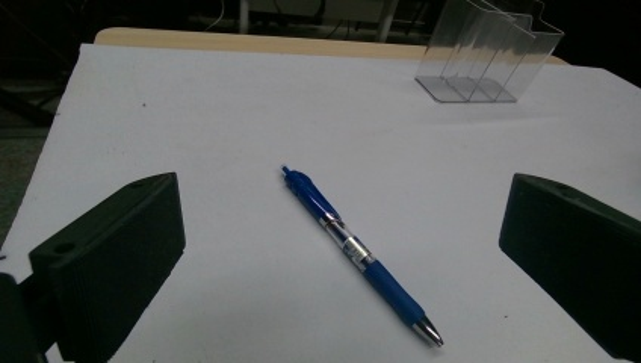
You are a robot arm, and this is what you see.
**Locate the pen and estimate the distance from the camera (cm). If it isn't there, say "not visible".**
360,253, 20 cm

